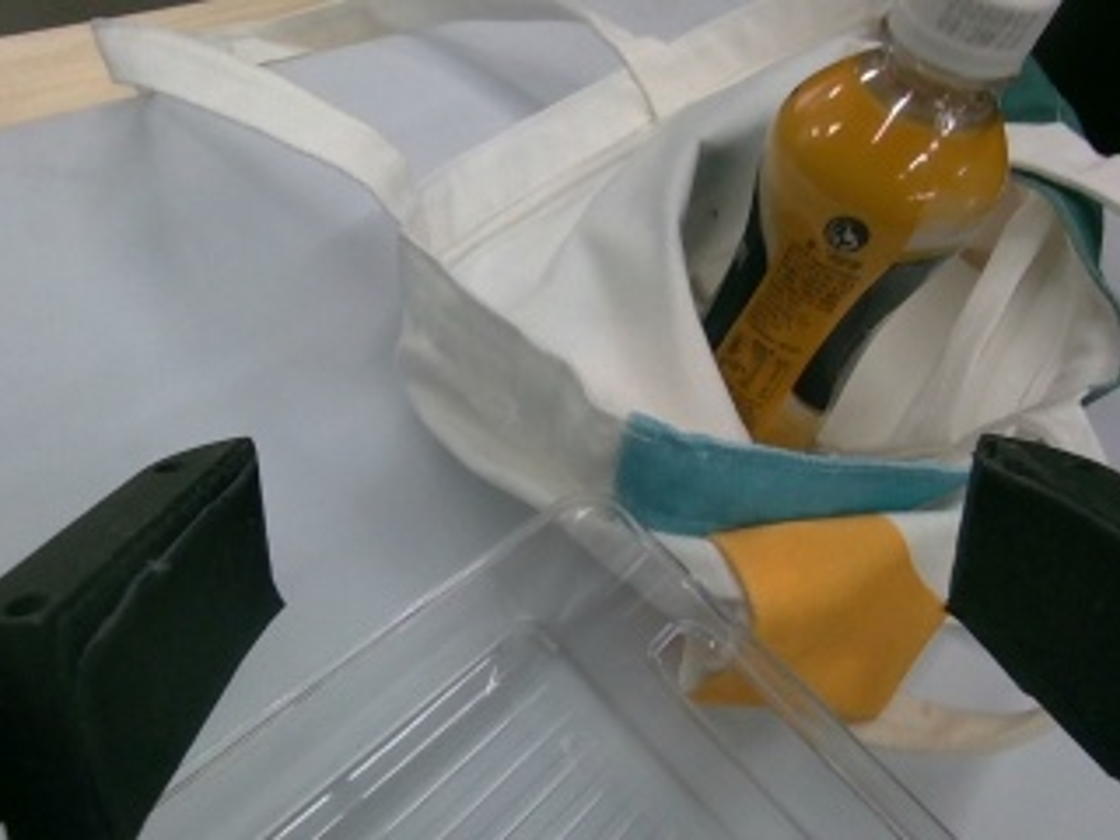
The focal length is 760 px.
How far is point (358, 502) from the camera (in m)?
0.24
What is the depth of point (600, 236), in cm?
23.4
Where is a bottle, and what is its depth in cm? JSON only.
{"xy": [883, 173], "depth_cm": 17.5}
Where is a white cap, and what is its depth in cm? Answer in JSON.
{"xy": [971, 36], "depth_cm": 15.7}
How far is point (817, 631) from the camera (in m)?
0.17
